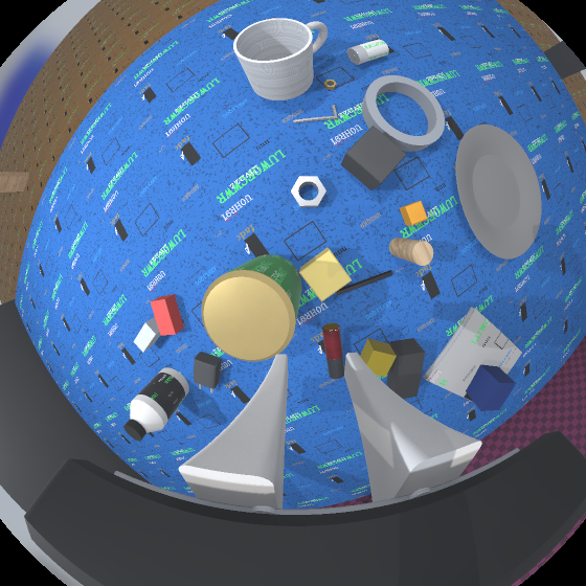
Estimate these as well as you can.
Between the battery at (334, 350) and pixel (246, 373), which is at greater depth? -> pixel (246, 373)
Depth-wise, the nut at (309, 181) or the can at (253, 308): which comes first? -> can
camera to the block at (324, 274) distance pls
Answer in centimetres. -> 22.3
What's the depth of the cylinder at (411, 250) in this frame? Answer in centimetres. -> 18.3
